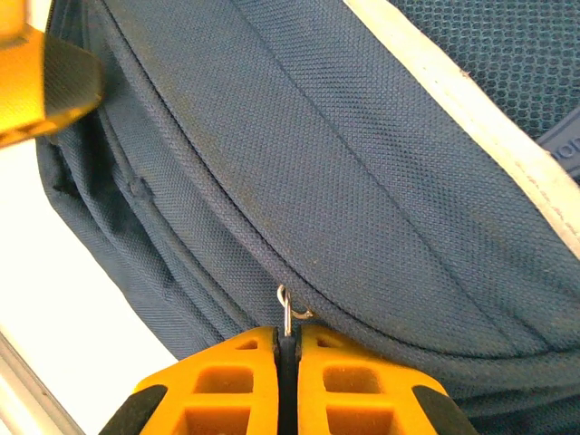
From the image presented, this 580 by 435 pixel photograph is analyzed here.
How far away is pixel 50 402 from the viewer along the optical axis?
21.7 cm

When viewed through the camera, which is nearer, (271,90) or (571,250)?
(571,250)

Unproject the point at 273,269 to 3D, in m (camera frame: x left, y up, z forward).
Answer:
(0.003, -0.012, 0.077)

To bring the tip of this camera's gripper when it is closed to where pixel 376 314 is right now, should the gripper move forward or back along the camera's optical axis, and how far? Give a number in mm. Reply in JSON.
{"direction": "back", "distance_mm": 23}

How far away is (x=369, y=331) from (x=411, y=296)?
11 mm

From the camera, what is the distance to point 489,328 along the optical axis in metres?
0.068

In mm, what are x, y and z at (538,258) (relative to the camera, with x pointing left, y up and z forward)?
(-45, -8, 63)

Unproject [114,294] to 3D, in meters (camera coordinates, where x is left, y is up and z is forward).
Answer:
(0.103, -0.047, 0.211)

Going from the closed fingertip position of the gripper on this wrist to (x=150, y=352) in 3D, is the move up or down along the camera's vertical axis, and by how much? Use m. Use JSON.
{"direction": "down", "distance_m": 0.042}

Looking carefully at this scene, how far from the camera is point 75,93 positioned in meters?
0.122

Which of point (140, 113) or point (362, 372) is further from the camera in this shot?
point (140, 113)

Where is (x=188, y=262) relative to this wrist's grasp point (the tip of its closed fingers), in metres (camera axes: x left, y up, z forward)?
(0.032, 0.019, 0.017)

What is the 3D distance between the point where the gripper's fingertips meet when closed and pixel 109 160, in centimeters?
10.5

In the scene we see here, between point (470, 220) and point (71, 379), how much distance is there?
24.1 centimetres

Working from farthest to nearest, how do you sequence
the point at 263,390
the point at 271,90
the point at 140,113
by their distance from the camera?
1. the point at 140,113
2. the point at 271,90
3. the point at 263,390

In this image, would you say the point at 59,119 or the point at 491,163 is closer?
the point at 491,163

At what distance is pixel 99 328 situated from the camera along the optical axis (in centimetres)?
21.2

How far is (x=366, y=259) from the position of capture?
0.242ft

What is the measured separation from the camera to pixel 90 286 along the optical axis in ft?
0.719

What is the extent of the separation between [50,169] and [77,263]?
0.094 metres

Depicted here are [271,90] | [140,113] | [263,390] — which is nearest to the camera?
[263,390]

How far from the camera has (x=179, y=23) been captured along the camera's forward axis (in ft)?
0.313

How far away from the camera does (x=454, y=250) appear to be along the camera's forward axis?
70mm

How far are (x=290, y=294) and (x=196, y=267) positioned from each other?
0.140ft

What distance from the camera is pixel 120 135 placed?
4.82 inches

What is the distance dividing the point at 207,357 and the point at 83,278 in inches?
7.31
